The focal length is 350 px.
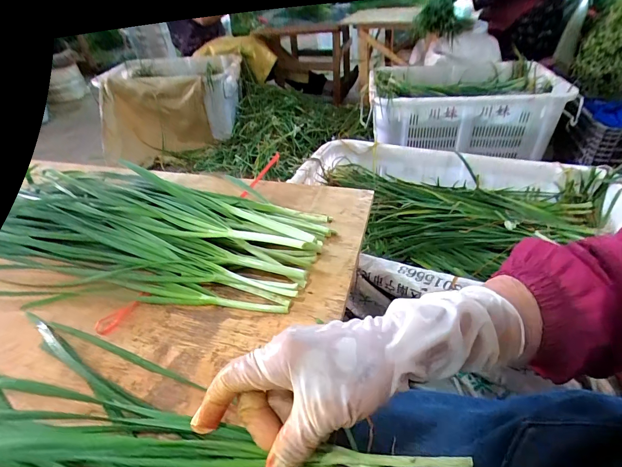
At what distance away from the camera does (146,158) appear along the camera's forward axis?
5.341 feet

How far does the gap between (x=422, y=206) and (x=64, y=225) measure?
2.155ft

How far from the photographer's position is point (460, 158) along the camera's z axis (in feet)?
2.789

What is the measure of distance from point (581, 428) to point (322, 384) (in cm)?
22.5

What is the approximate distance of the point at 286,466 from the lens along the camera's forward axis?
0.642ft

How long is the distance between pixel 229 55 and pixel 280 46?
340mm

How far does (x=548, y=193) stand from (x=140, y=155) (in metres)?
1.570

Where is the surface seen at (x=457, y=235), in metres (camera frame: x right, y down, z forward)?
(0.301, 0.004, 0.723)

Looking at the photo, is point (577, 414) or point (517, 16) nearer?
point (577, 414)

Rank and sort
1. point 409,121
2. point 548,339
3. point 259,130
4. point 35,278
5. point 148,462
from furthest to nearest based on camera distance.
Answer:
point 259,130 > point 409,121 > point 35,278 > point 548,339 > point 148,462

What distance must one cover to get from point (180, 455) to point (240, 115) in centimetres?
159.3

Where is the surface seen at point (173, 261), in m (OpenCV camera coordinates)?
(-0.134, 0.028, 0.343)

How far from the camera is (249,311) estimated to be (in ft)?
1.045

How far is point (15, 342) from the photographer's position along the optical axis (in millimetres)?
303

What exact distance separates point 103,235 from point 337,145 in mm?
673

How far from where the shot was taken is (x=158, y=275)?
0.342 metres

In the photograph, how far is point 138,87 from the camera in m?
1.447

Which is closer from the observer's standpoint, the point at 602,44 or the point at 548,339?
the point at 548,339

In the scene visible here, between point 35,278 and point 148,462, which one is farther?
point 35,278

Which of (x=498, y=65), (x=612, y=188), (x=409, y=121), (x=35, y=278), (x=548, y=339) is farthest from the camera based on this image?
(x=498, y=65)

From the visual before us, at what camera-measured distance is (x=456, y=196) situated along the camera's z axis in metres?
0.822

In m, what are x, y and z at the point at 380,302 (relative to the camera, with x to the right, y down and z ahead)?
(0.114, 0.112, 0.574)

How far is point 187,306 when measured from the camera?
1.070 ft
